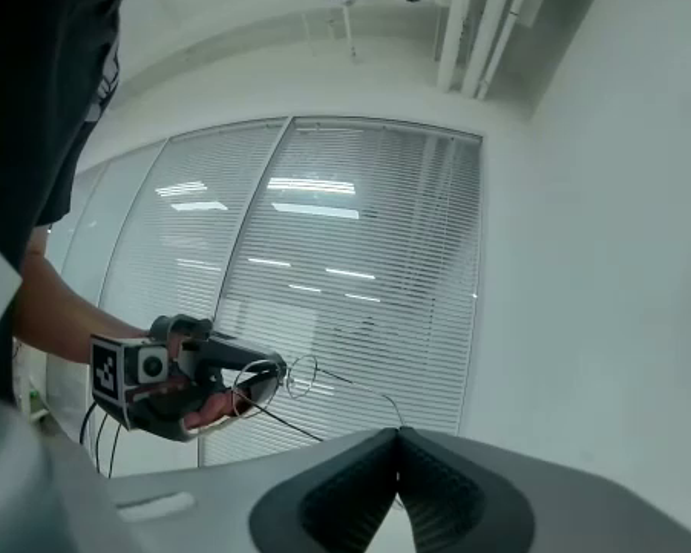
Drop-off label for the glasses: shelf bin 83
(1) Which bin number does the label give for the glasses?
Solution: Bin 83
(2) How far does the spot at pixel (397, 264) lie from the point of view of this shot? Measure in centimetres.
Solution: 85.4 cm.
(3) Compare the depth of the spot at pixel (298, 441) and the spot at pixel (403, 443). Which is farther?
Solution: The spot at pixel (298, 441).
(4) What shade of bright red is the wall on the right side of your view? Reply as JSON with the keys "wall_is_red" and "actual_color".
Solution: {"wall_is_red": false, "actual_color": "white"}
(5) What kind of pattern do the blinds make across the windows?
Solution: Thin horizontal lines
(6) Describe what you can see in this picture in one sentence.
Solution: A person in dark clothing holds a hand-held gripper device with a pair of thin-framed glasses at its tip, in a white room with large blind-covered windows, while my own dark gripper jaws show at the bottom.
